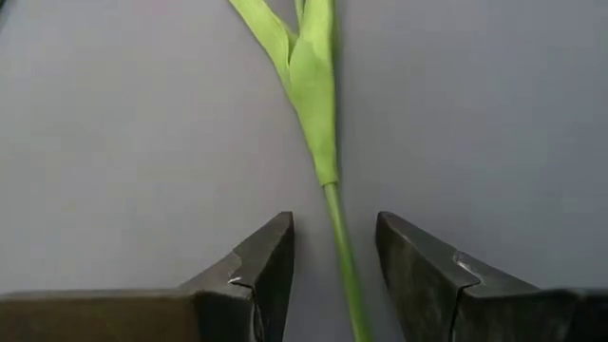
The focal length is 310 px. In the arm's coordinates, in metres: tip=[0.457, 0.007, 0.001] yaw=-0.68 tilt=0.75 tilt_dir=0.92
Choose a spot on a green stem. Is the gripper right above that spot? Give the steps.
Green stem: pixel (332, 198)
Going straight down, the gripper lands at: (335, 227)
Offset right in the image ≈ -0.001 m
Offset up in the image ≈ 0.009 m
Image right, in the arm's axes = (cos(yaw), sin(yaw)) = (cos(-0.68), sin(-0.68)) = (0.778, -0.629)
Image up, in the arm's axes = (-sin(yaw), cos(yaw)) = (0.629, 0.778)
Move = offset right × image right + offset up × image up = -0.001 × (0.778, -0.629) + 0.009 × (0.629, 0.778) = (0.005, 0.008) m
New position = tip + move = (0.457, 0.007) + (0.005, 0.008) = (0.462, 0.015) m
Length of the move = √(0.005² + 0.008²) = 0.009 m
Lined up (within 0.02 m)? 0.009 < 0.02, so yes
